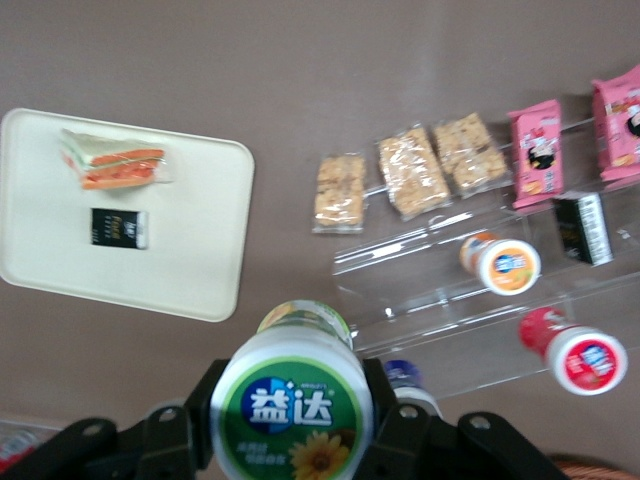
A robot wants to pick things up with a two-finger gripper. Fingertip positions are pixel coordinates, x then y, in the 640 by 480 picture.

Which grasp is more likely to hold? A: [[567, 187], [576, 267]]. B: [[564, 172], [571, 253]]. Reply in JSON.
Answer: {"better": "A", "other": "finger_hits_object"}

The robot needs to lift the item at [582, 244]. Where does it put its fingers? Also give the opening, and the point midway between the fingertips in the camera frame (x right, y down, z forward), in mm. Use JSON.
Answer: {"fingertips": [[546, 224], [606, 219]], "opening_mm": 64, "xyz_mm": [276, -20, 419]}

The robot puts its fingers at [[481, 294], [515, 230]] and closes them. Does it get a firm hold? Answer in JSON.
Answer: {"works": true}

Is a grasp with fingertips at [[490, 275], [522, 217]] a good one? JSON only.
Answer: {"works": false, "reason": "finger_hits_object"}

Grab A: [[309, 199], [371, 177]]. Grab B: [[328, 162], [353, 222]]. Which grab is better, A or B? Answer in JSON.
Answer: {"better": "A", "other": "finger_hits_object"}

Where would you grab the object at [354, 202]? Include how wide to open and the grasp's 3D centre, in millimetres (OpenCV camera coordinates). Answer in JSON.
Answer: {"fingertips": [[311, 191], [373, 193]], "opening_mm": 84, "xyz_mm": [24, -65, 522]}

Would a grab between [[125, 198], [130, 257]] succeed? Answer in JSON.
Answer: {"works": false, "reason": "blocked"}

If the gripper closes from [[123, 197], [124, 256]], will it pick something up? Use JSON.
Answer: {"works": false, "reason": "blocked"}

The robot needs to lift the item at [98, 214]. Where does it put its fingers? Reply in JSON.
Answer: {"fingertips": [[96, 205], [151, 228]]}

